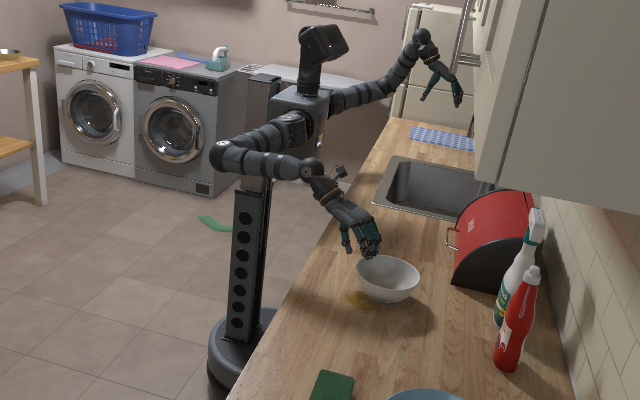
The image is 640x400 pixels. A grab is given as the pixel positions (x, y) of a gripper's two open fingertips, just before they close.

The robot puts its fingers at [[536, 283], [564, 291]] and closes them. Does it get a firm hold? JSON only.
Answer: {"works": false, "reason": "finger_hits_object"}

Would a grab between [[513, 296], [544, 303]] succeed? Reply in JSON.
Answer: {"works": false, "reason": "misses"}

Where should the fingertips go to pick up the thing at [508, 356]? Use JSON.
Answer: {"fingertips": [[512, 278], [549, 288]]}

